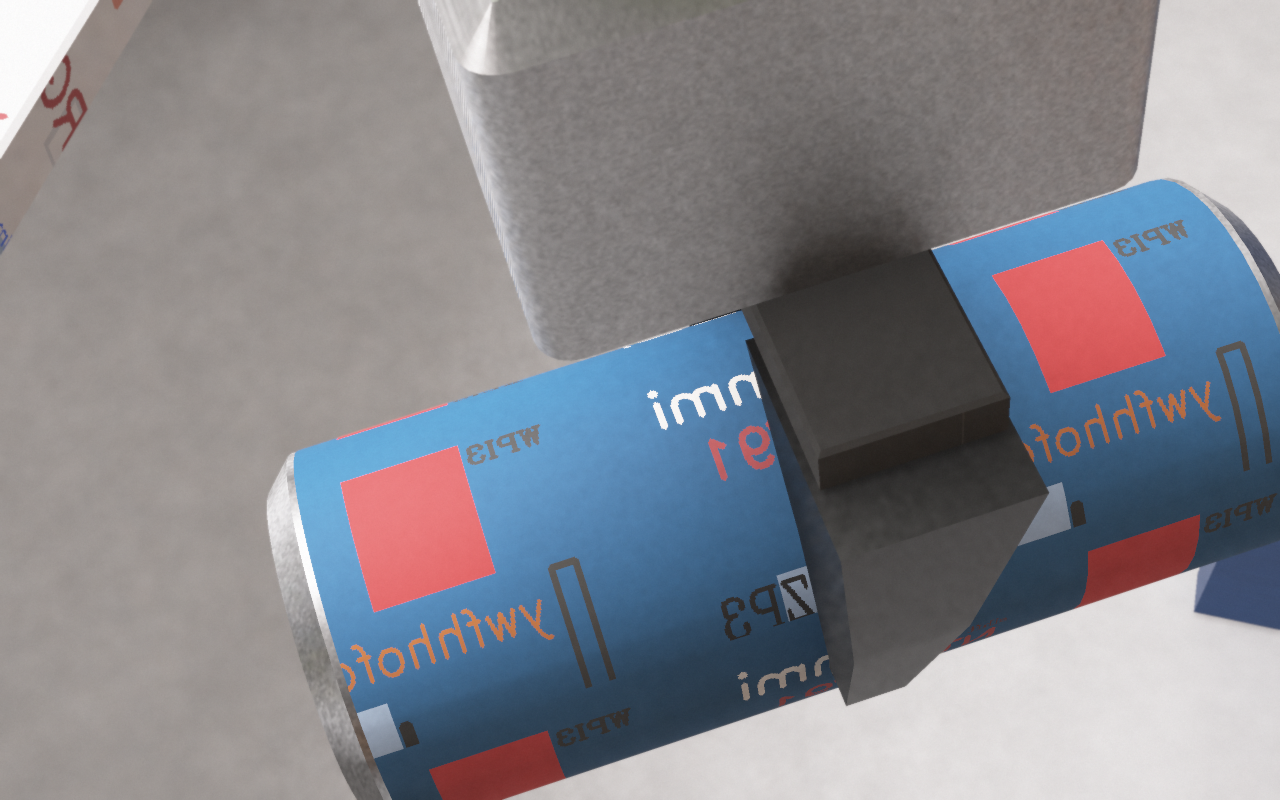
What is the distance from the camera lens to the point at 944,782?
1.352 m

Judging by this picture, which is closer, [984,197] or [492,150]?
[492,150]

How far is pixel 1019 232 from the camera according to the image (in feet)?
0.816

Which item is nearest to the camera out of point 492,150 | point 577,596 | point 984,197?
point 492,150

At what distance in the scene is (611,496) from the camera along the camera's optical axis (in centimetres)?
22.8

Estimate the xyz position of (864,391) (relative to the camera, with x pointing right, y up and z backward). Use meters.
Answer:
(0.020, 0.001, -0.165)

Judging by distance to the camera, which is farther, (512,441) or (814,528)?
(512,441)

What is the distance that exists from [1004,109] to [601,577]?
3.57 inches

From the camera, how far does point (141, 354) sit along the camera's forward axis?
5.239 ft

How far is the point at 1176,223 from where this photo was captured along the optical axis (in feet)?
0.792

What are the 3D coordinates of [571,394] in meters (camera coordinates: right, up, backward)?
(-0.009, 0.001, -0.239)

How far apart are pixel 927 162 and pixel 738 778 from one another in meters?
1.235

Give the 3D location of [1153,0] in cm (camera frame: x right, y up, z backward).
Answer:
(4.2, 3.3, -15.3)

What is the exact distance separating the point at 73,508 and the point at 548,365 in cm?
40.8

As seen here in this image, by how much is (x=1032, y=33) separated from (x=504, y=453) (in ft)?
0.335

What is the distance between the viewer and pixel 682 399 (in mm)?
234

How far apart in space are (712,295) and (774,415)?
17mm

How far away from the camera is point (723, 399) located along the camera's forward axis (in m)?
0.233

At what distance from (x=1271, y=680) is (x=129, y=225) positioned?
1.052 m

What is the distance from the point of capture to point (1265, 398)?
23.3 cm

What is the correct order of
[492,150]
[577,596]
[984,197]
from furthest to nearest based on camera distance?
[577,596]
[984,197]
[492,150]

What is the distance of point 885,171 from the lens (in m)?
0.159
